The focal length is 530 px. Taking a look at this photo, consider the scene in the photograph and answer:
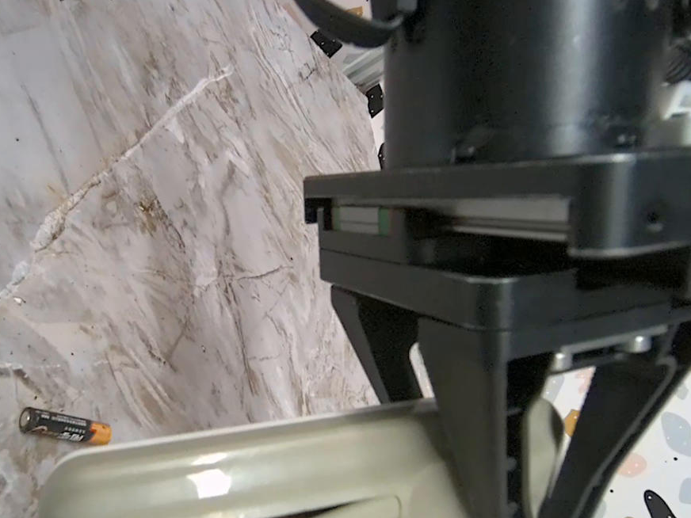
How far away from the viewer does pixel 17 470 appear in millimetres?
201

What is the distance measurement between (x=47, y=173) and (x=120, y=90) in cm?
9.8

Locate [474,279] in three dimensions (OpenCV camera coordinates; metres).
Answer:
(0.022, 0.004, 0.101)

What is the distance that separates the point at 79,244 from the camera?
27.2cm

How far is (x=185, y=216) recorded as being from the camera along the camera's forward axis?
36.4 centimetres

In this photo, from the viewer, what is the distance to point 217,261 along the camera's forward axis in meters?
0.379

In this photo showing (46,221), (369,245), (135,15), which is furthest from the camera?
(135,15)

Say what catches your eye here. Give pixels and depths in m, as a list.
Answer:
- pale remote control [254, 478]: 0.108 m

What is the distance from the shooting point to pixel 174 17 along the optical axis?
0.437 metres

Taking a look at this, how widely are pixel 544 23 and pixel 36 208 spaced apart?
244 mm

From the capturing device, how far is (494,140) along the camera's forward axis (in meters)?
0.109

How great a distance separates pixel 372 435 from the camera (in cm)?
12.4

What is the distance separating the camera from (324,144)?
0.637m

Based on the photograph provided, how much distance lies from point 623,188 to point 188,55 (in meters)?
0.418

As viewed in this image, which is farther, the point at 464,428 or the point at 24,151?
the point at 24,151

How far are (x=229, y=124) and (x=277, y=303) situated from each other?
0.149m

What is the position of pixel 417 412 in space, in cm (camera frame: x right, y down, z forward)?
(1.7, 3.6, 13.3)

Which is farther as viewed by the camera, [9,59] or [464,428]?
[9,59]
